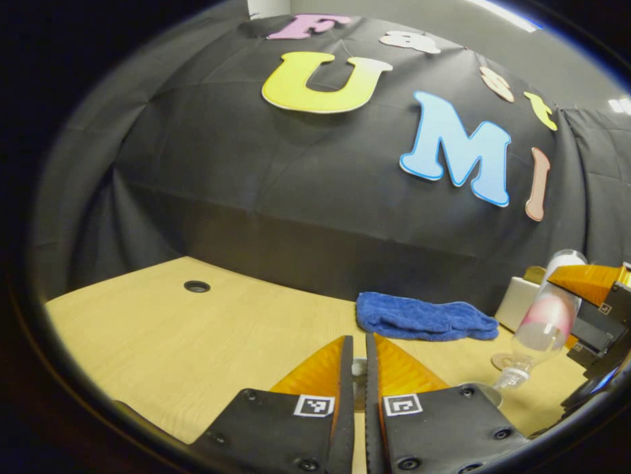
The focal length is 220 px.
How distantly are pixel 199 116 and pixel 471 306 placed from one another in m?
1.048

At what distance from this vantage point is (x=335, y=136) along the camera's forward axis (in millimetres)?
496

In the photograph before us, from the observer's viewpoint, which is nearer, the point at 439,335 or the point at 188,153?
the point at 439,335

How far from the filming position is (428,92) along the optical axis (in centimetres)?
45.9

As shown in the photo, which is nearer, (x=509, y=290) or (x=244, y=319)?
(x=244, y=319)

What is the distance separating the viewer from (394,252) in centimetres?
50.8

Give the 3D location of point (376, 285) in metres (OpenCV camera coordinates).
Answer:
(0.152, 0.140, 0.522)

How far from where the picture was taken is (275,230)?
0.535 meters

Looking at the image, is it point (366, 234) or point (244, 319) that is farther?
point (366, 234)

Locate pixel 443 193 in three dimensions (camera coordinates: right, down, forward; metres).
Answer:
(0.326, -0.132, 0.480)

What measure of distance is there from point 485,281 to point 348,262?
0.425 meters

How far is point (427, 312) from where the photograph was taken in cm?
43.2

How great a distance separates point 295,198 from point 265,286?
255 mm

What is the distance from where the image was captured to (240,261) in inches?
22.01

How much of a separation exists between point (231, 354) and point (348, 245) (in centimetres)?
37.8

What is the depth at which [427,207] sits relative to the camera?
19.21 inches

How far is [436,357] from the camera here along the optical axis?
0.287 meters

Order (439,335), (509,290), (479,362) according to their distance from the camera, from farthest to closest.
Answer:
(509,290) → (439,335) → (479,362)

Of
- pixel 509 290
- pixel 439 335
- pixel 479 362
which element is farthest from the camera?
pixel 509 290

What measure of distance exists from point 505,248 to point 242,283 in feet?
2.469

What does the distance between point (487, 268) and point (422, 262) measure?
22.7cm

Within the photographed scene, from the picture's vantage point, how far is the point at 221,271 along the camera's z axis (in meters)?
0.539

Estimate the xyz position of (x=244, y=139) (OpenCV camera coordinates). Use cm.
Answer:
(-20.1, -29.1, 51.1)
